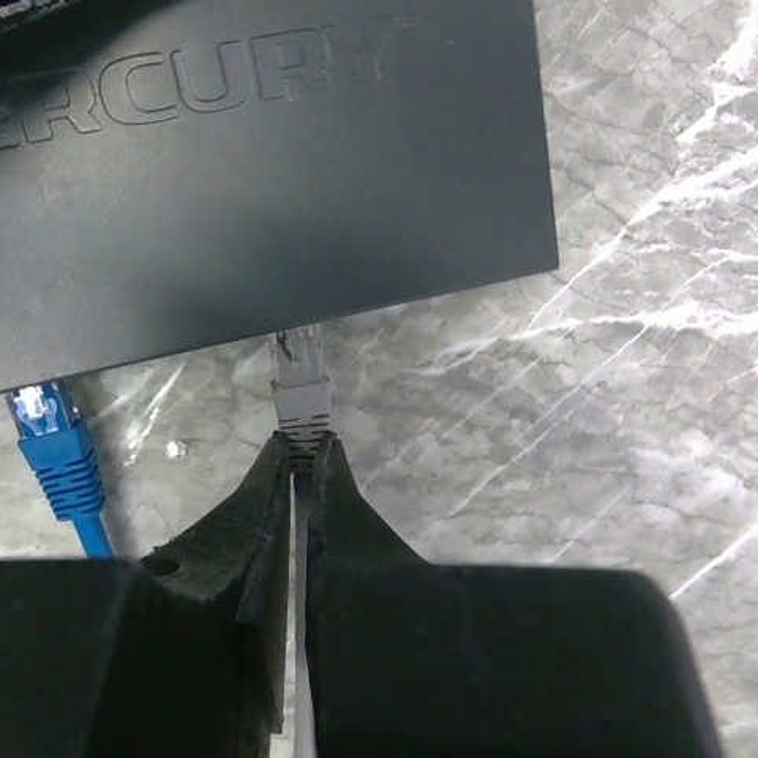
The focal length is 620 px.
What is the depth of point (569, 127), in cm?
15.4
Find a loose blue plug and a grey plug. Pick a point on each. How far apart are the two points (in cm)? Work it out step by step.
Loose blue plug: at (54, 450), depth ≈ 14.0 cm
Grey plug: at (302, 387), depth ≈ 14.4 cm
Gap in the image plane ≈ 5.8 cm
Depth gap = 14.4 - 14.0 = 0.4 cm
Straight-line distance = √(gap in the image plane² + depth gap²) = √(5.8² + 0.4²) = 5.8 cm
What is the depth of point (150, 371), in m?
0.15
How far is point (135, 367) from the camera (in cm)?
15.0
